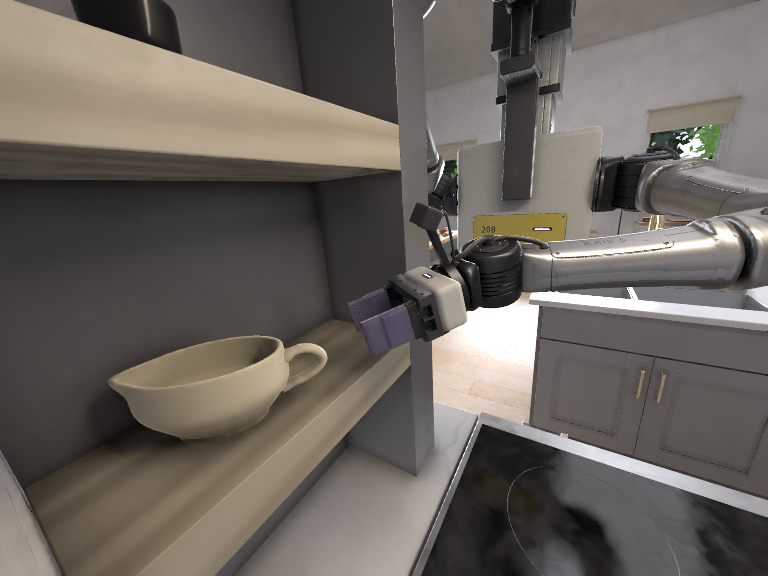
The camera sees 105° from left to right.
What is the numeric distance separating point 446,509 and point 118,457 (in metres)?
0.48

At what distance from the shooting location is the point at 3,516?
10.8 centimetres

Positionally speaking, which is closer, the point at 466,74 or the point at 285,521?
the point at 285,521

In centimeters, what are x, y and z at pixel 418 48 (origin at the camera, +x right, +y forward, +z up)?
(4.9, 42.3, 34.2)

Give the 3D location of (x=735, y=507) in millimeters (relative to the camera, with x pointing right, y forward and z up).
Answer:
(565, 476, -353)

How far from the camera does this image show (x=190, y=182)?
342mm

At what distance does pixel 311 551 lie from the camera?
46.8 centimetres

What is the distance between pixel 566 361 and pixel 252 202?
172.9cm

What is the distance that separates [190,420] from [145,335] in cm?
12.3

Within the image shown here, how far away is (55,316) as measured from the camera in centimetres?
26.2

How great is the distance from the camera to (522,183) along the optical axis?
0.66 meters

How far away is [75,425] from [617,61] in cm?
728.3

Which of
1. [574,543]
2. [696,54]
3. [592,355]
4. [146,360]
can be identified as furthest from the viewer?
[696,54]

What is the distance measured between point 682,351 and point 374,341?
168.0 centimetres

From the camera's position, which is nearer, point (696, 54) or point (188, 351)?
point (188, 351)

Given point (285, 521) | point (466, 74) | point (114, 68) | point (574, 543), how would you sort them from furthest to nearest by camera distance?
point (466, 74)
point (285, 521)
point (574, 543)
point (114, 68)

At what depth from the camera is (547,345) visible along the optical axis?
5.266 ft

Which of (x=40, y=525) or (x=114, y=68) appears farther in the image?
(x=40, y=525)

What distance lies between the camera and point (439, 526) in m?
0.48

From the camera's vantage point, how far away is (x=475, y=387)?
7.594ft

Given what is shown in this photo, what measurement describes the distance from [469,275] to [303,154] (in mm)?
212

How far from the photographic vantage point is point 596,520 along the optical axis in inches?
18.59

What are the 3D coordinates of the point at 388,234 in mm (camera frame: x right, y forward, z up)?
(7, 455, 82)
